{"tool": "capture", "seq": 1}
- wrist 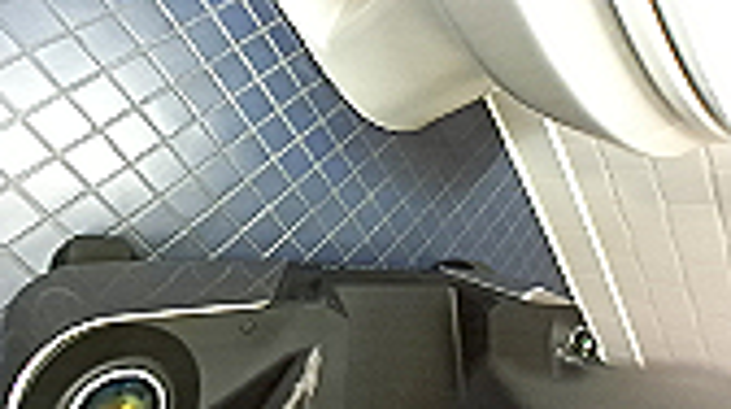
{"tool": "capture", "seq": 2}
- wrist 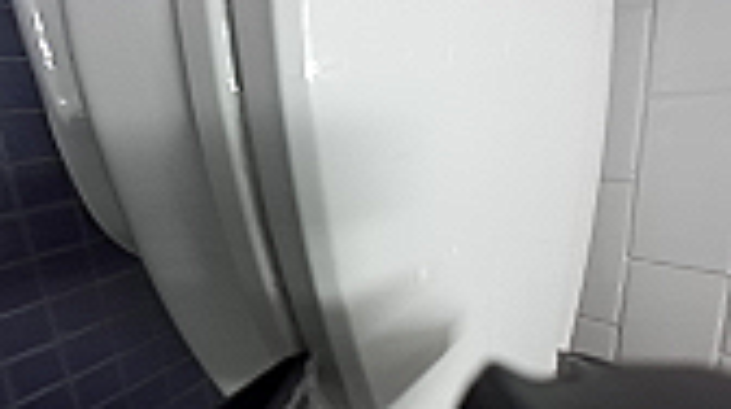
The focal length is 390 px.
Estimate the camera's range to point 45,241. ~0.436 meters
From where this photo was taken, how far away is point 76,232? ~0.457 meters
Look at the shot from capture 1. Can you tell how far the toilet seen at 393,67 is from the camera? ~0.539 meters
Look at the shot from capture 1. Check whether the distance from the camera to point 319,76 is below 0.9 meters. Yep
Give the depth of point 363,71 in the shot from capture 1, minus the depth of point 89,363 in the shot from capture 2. 0.099 meters
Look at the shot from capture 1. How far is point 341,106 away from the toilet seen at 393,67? ~0.144 meters
